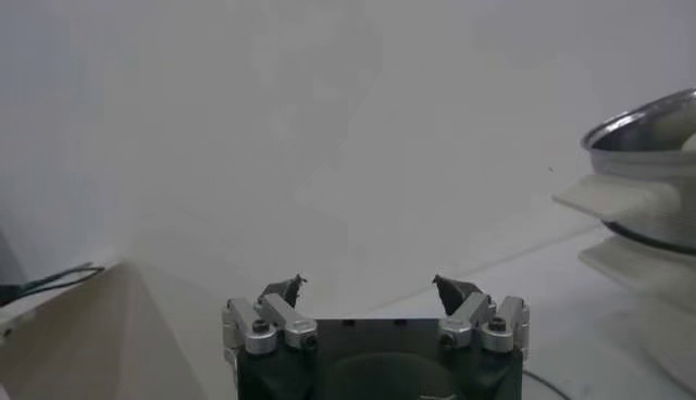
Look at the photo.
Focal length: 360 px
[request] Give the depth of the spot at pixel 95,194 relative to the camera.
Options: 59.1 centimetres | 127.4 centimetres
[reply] 59.1 centimetres
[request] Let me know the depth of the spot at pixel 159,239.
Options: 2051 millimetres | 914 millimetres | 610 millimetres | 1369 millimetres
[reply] 610 millimetres
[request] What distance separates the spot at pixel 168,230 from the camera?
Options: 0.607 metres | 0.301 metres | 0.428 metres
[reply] 0.607 metres
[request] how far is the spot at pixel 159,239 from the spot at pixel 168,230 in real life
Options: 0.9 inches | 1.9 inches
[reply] 0.9 inches
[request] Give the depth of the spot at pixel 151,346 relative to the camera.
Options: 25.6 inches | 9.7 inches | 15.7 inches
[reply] 25.6 inches
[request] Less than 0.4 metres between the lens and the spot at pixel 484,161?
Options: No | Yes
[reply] No
